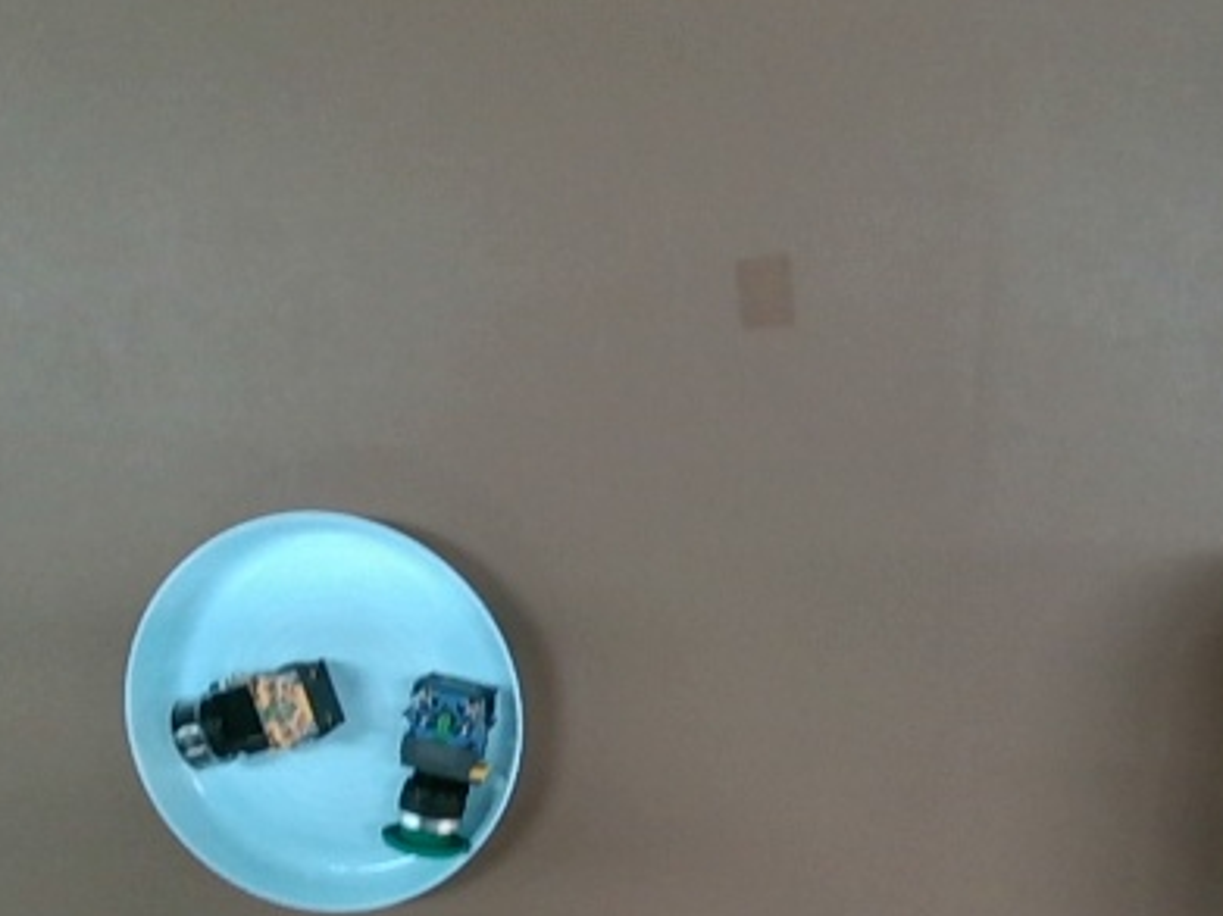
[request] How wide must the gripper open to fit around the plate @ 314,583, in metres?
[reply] 0.18 m
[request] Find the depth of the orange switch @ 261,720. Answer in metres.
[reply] 0.54 m
